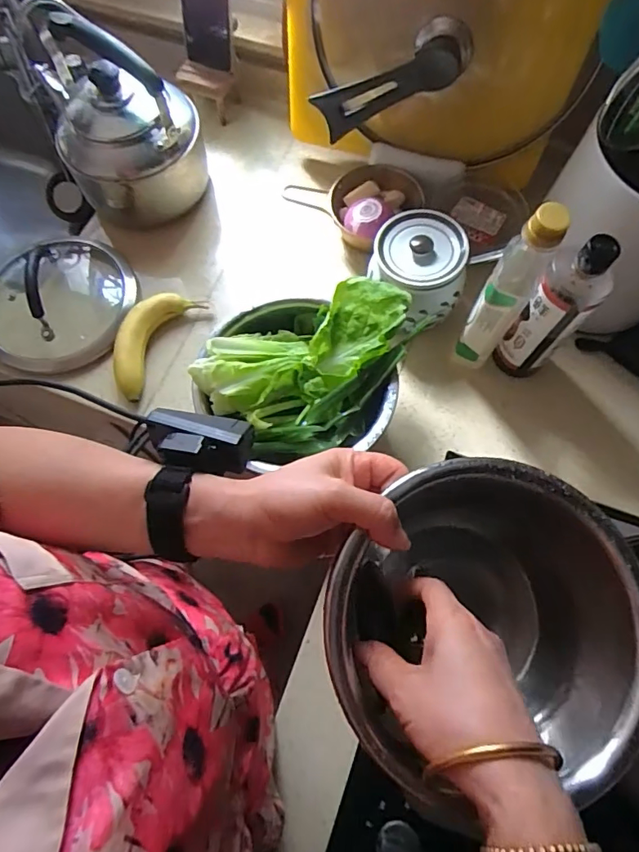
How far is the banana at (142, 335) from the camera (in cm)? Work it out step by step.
Edge pixels: (203, 301), (127, 401)
Real span ≈ 16.1 cm
Span in pixels = √((203 - 127)² + (401 - 301)²) = 126 px
Focal length ≈ 500 px
Depth = focal length × real span / span in pixels = 500 × 16.1 / 126 = 63.9 cm
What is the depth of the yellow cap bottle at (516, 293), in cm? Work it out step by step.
Edge pixels: (559, 203), (465, 363)
Real span ≈ 19.9 cm
Span in pixels = √((559 - 465)² + (363 - 203)²) = 186 px
Depth = focal length × real span / span in pixels = 500 × 19.9 / 186 = 53.5 cm
